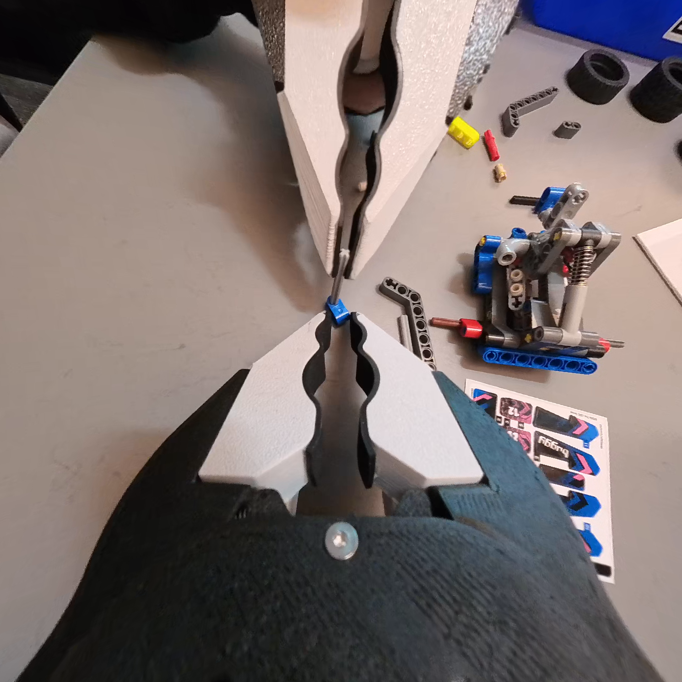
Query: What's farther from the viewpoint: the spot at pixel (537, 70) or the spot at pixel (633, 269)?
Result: spot at pixel (537, 70)
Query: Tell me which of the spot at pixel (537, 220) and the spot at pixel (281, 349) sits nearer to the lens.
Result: spot at pixel (281, 349)
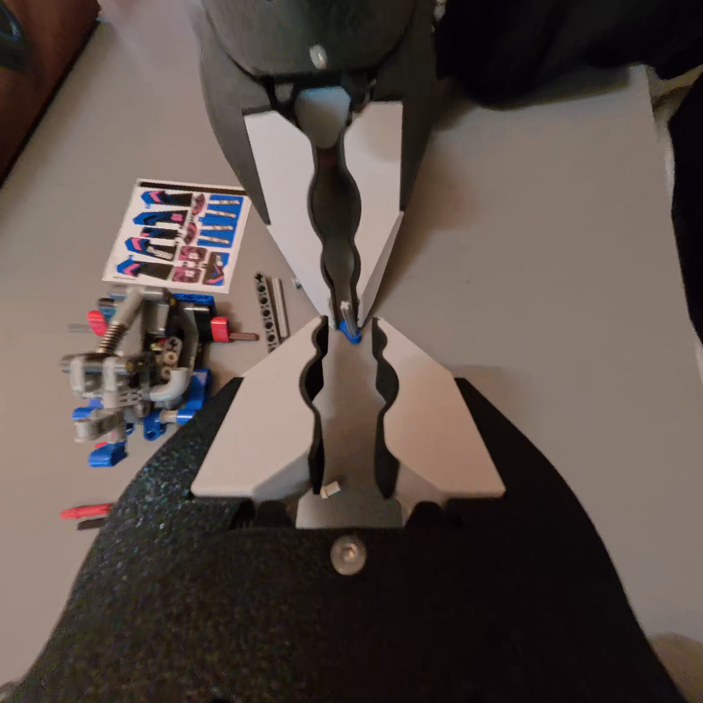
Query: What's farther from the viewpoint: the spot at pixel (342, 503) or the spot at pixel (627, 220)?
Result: spot at pixel (627, 220)
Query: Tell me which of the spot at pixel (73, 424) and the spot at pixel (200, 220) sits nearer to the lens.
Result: spot at pixel (73, 424)
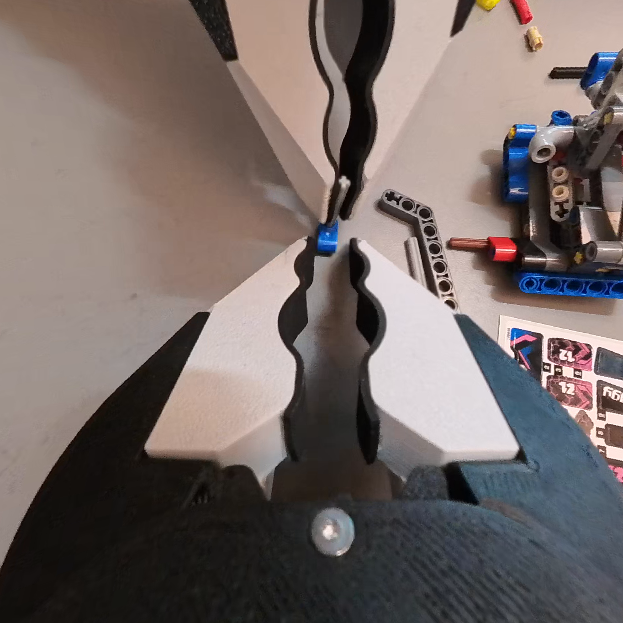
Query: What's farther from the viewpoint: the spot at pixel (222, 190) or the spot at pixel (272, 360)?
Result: spot at pixel (222, 190)
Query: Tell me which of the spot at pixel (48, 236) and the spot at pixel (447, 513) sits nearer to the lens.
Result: spot at pixel (447, 513)
